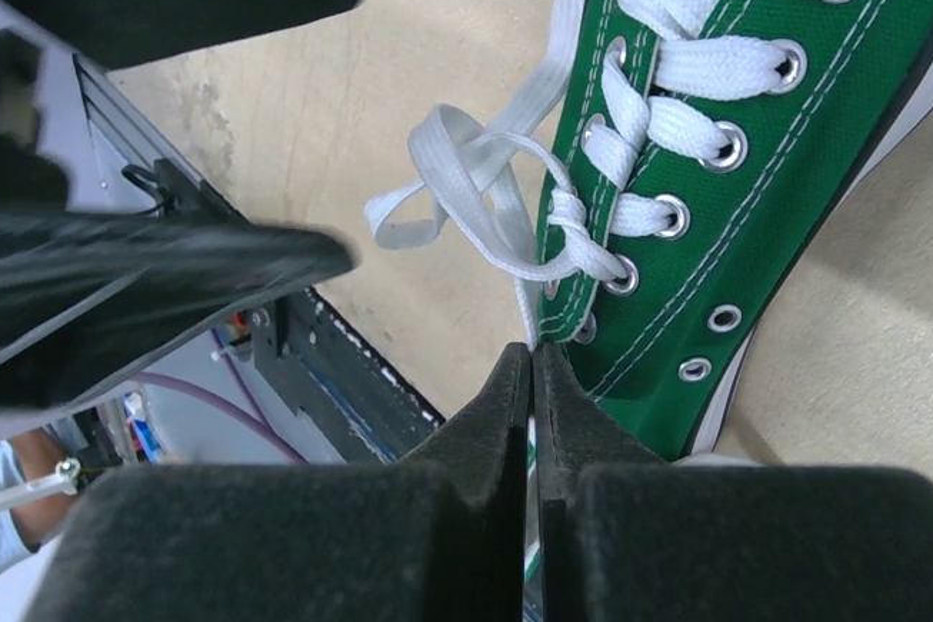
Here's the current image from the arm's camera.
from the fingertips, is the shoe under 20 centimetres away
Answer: yes
